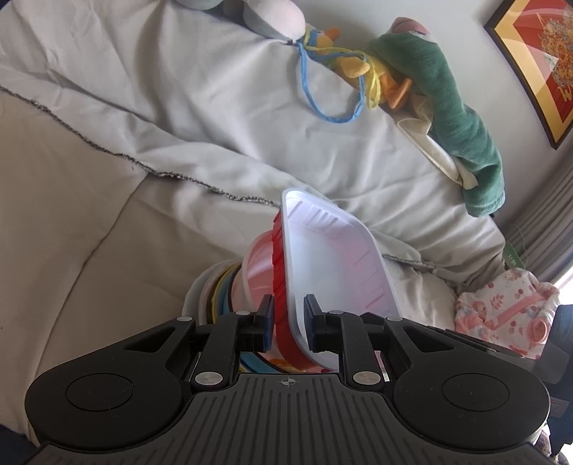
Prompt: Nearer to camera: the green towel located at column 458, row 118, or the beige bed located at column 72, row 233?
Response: the beige bed

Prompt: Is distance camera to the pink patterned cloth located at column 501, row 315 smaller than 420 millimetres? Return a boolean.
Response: false

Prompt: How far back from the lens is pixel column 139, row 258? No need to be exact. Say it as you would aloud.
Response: three hundred ten millimetres

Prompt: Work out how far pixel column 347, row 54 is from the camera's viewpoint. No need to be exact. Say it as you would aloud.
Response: four hundred seventy-six millimetres

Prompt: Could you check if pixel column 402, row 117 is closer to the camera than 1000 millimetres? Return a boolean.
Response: true

